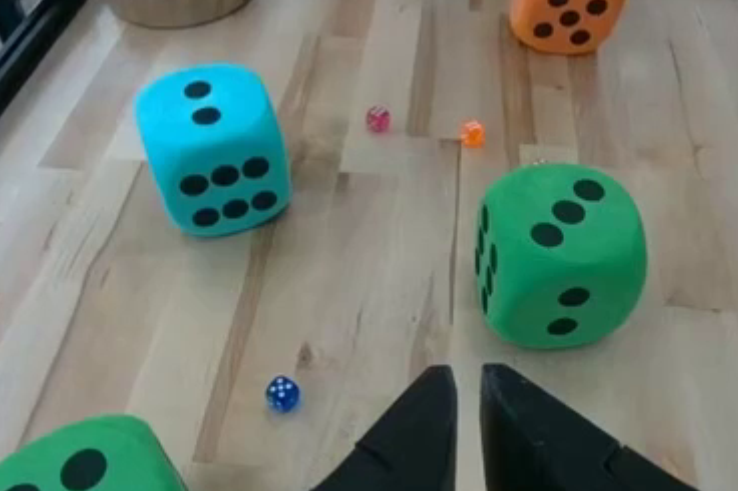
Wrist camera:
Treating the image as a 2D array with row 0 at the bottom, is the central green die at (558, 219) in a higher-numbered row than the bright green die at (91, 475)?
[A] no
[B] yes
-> [B]
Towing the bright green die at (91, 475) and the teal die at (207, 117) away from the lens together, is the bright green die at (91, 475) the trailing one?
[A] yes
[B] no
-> [A]
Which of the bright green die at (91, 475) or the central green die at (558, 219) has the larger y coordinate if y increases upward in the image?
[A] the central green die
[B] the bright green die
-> [A]
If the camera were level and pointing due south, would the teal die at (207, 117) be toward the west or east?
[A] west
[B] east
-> [B]
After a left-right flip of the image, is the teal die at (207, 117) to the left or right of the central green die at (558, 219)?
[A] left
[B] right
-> [B]
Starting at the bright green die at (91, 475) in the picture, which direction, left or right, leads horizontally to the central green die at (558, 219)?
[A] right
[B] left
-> [A]
